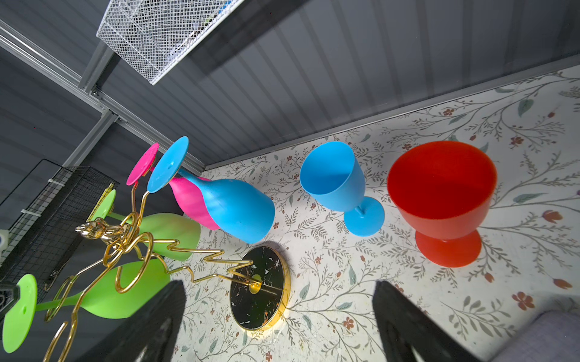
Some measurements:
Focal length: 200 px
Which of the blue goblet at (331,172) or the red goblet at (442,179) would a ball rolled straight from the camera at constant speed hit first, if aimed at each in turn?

the red goblet

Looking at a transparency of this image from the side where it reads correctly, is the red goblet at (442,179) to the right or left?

right

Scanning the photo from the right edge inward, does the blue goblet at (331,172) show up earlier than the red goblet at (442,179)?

no

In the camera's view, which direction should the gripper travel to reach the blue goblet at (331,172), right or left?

right

